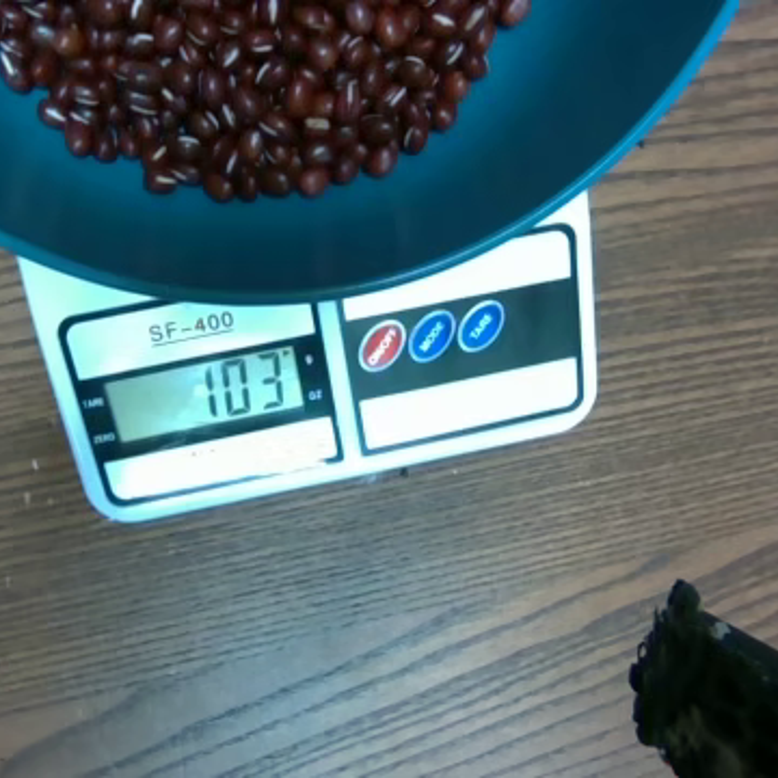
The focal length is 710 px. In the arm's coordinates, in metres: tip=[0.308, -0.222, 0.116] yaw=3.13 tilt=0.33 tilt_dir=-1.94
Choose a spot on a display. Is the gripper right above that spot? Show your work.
Display: at (197, 396)
Where the gripper would land: (279, 451)
Error right in the image ≈ -0.023 m
Error up in the image ≈ 0.017 m
Image right, in the arm's axes = (cos(yaw), sin(yaw)) = (cos(3.13), sin(3.13)) = (-1.000, 0.012)
Image up, in the arm's axes = (-sin(yaw), cos(yaw)) = (-0.012, -1.000)
Move = error right * image right + error up * image up = -0.023 * (-1.000, 0.012) + 0.017 * (-0.012, -1.000) = (0.023, -0.017) m
Target = tip + move = (0.308, -0.222) + (0.023, -0.017) = (0.331, -0.239) m
Distance to move = sqrt(0.023^2 + (-0.017)^2) = 0.029 m
Lined up (within 0.02 m)? 0.029 >= 0.02, so no
